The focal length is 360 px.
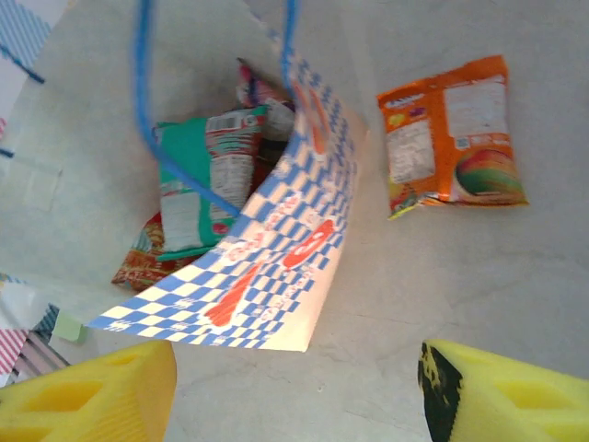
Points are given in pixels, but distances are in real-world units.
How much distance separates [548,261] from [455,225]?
0.280 ft

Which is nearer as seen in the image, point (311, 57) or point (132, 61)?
point (132, 61)

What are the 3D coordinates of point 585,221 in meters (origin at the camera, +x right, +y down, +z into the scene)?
(0.264, -0.001, 0.320)

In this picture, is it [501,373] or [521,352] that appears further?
[521,352]

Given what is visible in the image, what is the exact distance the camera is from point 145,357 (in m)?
0.079

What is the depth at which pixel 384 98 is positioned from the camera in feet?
1.383

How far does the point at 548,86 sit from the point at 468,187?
14.2cm

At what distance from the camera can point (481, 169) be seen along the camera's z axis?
0.336 m

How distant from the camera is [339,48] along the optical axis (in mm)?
505

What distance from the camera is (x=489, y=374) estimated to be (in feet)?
0.229

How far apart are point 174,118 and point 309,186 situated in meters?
0.280

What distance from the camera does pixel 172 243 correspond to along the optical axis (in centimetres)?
37.5

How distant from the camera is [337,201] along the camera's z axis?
0.265m

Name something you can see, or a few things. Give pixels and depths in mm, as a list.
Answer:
- bag (276,239): 215 mm
- orange snack packet (451,138): 355 mm

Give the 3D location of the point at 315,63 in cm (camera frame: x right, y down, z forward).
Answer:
(3.6, -22.9, 51.8)

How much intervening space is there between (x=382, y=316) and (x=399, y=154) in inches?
6.91

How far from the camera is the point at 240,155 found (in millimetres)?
336

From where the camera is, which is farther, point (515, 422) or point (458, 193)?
point (458, 193)
